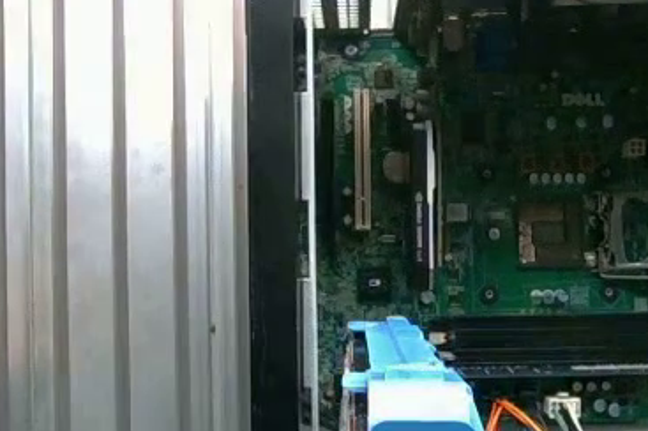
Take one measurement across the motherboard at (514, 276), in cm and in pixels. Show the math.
True size ~ 20.7 cm
Edges: (512, 60), (516, 394)
Size in pixels = sqrt((516 - 512)**2 + (394 - 60)**2) = 334 px
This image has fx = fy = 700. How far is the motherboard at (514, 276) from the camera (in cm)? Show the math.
Distance = focal length * true size / size in pixels = 700 * 20.7 / 334 = 43.4 cm
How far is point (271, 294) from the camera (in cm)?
28.3
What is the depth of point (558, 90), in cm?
44.2
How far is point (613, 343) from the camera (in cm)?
43.0
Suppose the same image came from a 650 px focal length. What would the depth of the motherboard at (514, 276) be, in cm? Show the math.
Distance = focal length * true size / size in pixels = 650 * 20.7 / 334 = 40.3 cm
